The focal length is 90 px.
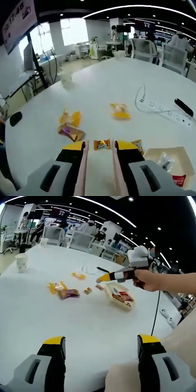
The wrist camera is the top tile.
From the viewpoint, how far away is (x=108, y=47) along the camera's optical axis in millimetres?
3048

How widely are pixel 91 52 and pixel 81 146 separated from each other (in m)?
4.049

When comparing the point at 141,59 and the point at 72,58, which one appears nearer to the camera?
the point at 141,59

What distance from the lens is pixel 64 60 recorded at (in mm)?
4173

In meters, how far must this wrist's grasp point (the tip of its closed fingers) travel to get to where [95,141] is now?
0.101

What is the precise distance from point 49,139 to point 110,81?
388 millimetres

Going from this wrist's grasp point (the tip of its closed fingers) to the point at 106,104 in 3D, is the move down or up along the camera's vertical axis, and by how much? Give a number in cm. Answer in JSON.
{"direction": "up", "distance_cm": 3.8}

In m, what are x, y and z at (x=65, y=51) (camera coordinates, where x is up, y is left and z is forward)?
(2.564, 1.759, 3.994)

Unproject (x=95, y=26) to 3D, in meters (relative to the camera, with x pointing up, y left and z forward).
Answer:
(4.756, 0.218, 4.295)

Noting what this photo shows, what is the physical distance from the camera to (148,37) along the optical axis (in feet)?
3.728

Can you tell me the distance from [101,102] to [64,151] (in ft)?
0.879

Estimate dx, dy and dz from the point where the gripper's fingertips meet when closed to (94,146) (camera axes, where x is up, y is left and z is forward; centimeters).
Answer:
(-6.7, 2.4, 7.4)

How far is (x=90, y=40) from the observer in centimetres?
460.5

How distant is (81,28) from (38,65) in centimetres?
514.1

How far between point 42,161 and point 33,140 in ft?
0.303

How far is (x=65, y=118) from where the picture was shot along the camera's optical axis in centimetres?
26.9

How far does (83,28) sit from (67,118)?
5720mm

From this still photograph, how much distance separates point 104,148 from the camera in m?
0.193

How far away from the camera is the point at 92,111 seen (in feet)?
0.981

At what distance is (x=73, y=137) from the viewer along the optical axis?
0.212 meters

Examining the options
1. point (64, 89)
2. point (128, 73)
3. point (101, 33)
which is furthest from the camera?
point (101, 33)

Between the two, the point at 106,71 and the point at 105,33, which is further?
the point at 105,33

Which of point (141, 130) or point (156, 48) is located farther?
point (156, 48)

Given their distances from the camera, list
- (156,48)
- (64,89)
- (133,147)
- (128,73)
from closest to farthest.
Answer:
(133,147) → (64,89) → (128,73) → (156,48)

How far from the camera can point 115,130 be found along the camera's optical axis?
0.761 feet

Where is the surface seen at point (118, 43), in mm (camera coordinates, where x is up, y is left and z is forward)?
(2331, -872, 3068)

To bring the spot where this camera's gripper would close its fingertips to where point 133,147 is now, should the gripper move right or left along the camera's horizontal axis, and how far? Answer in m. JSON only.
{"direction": "right", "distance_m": 0.025}
